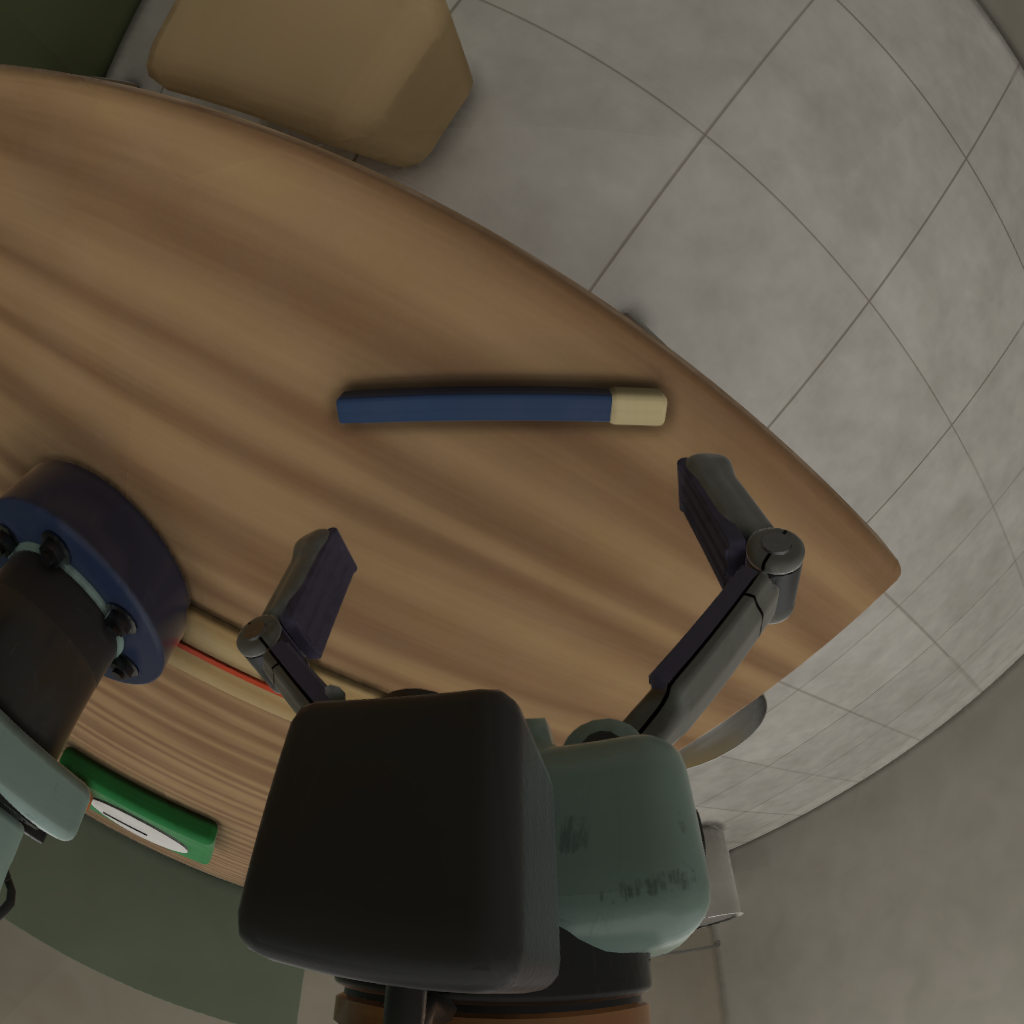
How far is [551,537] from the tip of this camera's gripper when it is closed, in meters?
0.12

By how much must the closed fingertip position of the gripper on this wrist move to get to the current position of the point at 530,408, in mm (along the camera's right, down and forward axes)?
(9, -43, 66)

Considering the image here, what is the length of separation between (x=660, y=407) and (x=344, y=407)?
13.2cm

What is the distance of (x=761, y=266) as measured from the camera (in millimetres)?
782

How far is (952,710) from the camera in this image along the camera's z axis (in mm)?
1899

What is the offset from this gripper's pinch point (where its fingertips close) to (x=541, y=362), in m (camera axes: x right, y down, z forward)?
(0.014, -0.063, 0.067)

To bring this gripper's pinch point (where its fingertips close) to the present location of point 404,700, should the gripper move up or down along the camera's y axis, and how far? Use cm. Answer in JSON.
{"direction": "down", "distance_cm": 1.6}

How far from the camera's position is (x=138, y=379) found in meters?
0.19

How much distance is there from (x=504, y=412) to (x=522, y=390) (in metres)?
0.01

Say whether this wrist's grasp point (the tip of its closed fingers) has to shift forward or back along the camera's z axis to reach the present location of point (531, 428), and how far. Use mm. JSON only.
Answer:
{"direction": "forward", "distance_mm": 84}

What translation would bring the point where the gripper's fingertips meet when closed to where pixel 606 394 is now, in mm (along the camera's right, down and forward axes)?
(40, -49, 64)

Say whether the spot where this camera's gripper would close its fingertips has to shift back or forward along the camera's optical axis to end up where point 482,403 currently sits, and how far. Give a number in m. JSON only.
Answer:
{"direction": "forward", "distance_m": 0.065}

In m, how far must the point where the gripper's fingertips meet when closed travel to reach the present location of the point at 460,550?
0.13

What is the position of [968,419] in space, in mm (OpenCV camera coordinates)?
(1267, -257, 925)

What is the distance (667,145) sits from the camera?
666mm

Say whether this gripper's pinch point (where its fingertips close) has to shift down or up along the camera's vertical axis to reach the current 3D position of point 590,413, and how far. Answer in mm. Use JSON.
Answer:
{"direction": "up", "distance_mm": 41}

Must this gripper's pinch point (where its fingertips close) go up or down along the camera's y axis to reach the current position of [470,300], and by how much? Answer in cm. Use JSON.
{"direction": "up", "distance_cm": 8.4}

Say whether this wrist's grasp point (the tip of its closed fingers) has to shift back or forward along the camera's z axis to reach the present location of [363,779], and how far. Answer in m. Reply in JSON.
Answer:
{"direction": "back", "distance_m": 0.096}

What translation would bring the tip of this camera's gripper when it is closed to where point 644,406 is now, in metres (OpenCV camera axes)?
(0.056, -0.044, 0.063)
